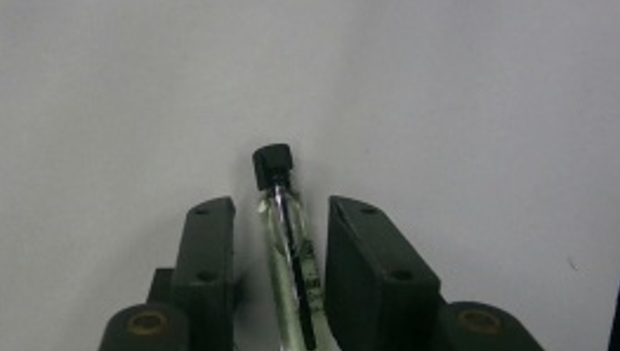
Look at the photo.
hey which is further back, the spot at pixel column 64, row 208 or the spot at pixel column 522, row 27 -> spot at pixel column 522, row 27
Camera-to-spot at pixel column 246, row 184 range, in inches? Just the number. -> 4.5
Does the spot at pixel column 234, row 34 fall at a range of less than 2.9 inches from the camera? Write 1 for yes and 0 for no. -> 0
Compare the spot at pixel column 265, row 349 with the spot at pixel column 559, row 121: which one is closer to the camera? -> spot at pixel column 265, row 349
what's the real distance the spot at pixel column 234, row 34 to the spot at pixel column 559, row 121
[inches] Just the number. -> 3.2
Length of the straight line joining the spot at pixel column 522, row 27 and the spot at pixel column 246, row 184, in inches? Just the number. -> 3.1
How far off is the spot at pixel column 64, row 208 from the spot at pixel column 265, row 349, in inches? Just the number. -> 2.1
